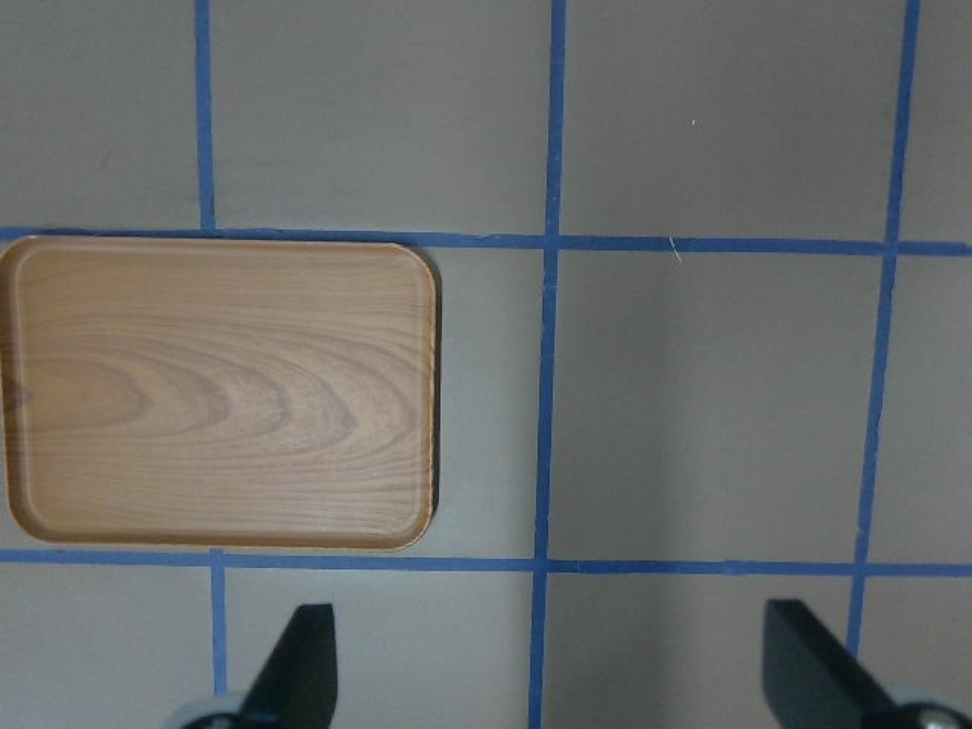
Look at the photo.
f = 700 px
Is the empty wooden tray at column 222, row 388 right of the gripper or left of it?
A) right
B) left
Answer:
B
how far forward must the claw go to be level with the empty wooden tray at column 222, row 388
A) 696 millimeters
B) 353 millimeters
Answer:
B
